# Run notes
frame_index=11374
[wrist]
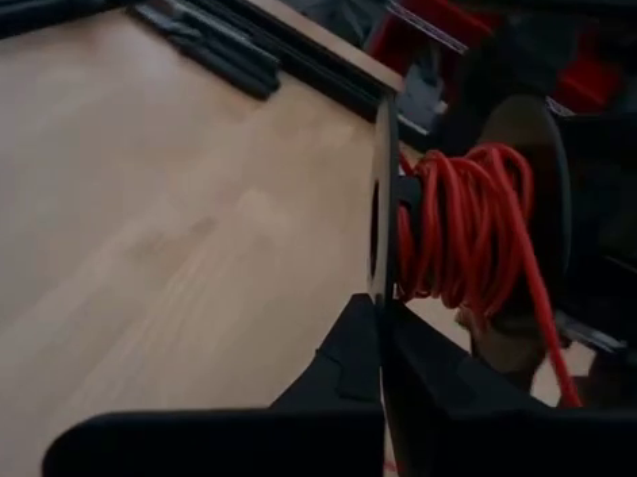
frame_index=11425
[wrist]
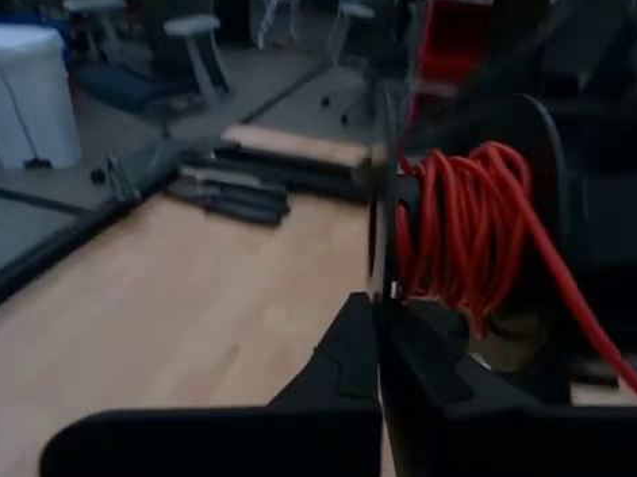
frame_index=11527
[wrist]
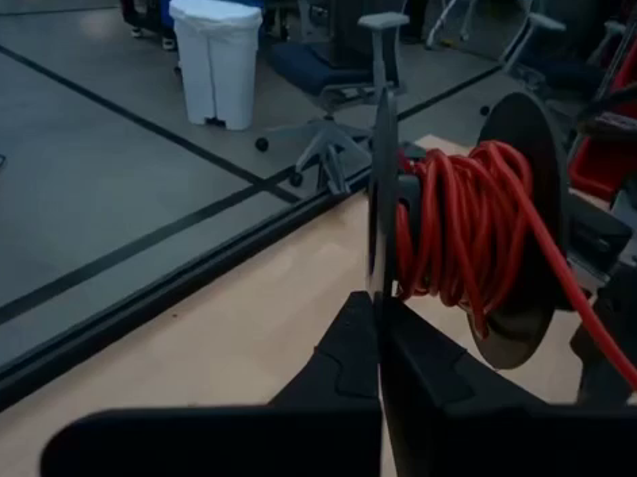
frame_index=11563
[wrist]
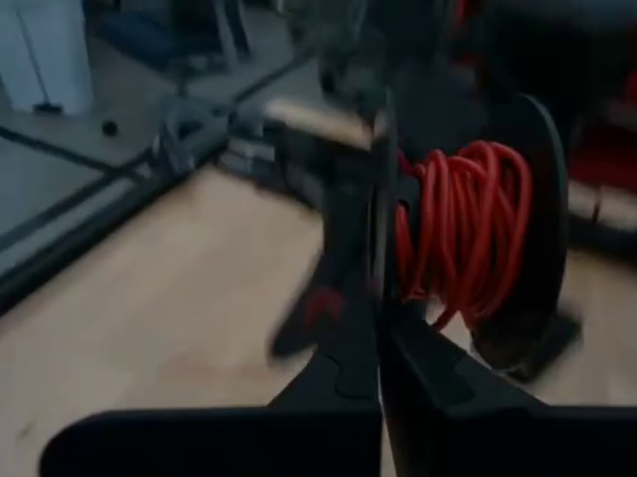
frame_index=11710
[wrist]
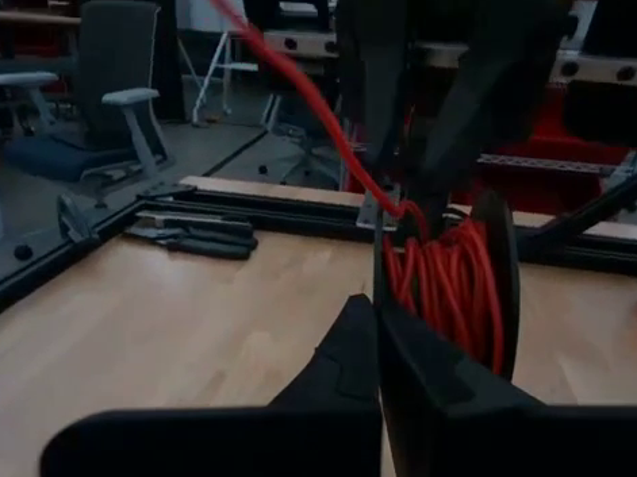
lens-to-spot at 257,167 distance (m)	3.407
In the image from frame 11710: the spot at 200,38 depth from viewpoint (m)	4.797
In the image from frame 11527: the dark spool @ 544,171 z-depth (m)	0.107
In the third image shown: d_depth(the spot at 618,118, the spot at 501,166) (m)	1.360
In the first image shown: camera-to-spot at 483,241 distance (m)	0.107
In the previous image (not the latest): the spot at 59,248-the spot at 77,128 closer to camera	spot at 59,248
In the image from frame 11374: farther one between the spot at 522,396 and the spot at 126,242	spot at 126,242
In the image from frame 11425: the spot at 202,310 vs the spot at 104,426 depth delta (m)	0.354
